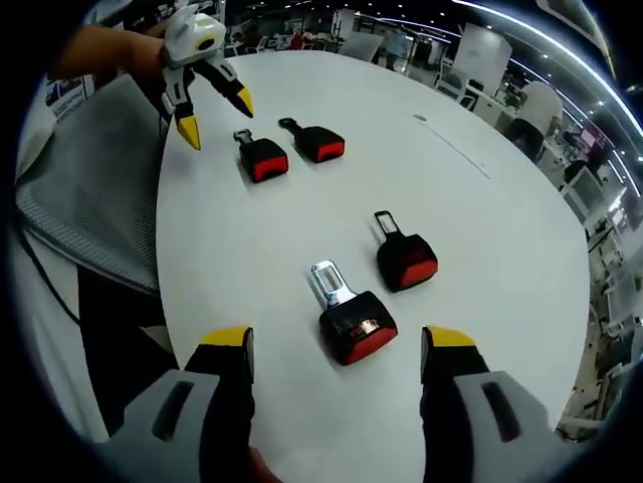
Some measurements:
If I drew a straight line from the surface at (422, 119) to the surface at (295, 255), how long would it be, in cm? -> ~57 centimetres
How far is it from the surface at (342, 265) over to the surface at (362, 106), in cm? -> ~46 centimetres
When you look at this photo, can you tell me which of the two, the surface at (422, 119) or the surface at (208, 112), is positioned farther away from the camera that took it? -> the surface at (422, 119)
